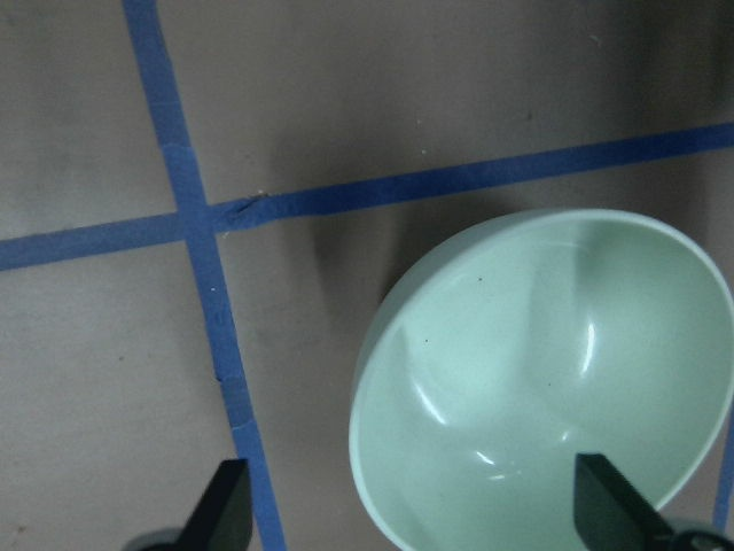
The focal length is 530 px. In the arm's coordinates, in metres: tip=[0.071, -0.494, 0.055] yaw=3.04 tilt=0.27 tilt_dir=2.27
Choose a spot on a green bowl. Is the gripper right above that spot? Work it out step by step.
Green bowl: at (552, 335)
Going straight down, the gripper lands at: (383, 407)
Error right in the picture ≈ 0.076 m
Error up in the picture ≈ 0.012 m
Picture right, in the arm's axes = (cos(yaw), sin(yaw)) = (cos(3.04), sin(3.04)) = (-0.995, 0.101)
Picture up, in the arm's axes = (-sin(yaw), cos(yaw)) = (-0.101, -0.995)
Move = error right · picture right + error up · picture up = 0.076 · (-0.995, 0.101) + 0.012 · (-0.101, -0.995) = (-0.077, -0.004) m
Goal = tip + move = (0.071, -0.494) + (-0.077, -0.004) = (-0.006, -0.498) m
Distance to move = √((-0.077)² + (-0.004)²) = 0.077 m
Lined up (within 0.02 m)? 0.077 ≥ 0.02, so no
